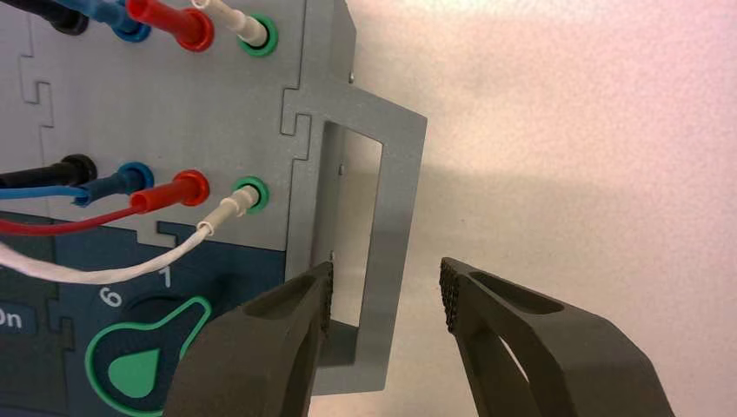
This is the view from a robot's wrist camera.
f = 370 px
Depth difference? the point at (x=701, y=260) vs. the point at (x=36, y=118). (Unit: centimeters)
About 8.3 cm
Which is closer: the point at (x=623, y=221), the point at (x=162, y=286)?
The point at (x=162, y=286)
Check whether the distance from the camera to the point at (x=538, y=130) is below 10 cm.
No
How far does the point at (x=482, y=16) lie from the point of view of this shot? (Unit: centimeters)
About 20.3 cm
